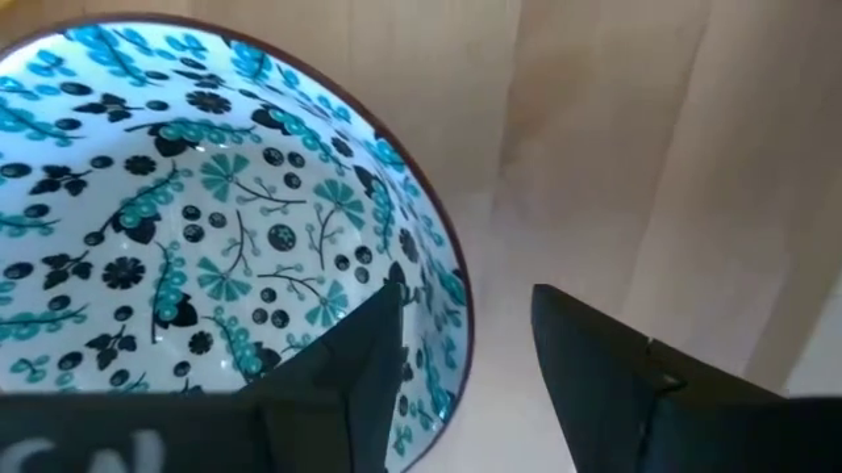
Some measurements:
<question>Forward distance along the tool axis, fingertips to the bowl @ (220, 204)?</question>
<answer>Approx. 0.037 meters.</answer>
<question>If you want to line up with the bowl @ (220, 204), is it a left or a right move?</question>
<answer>I'm going with left.</answer>
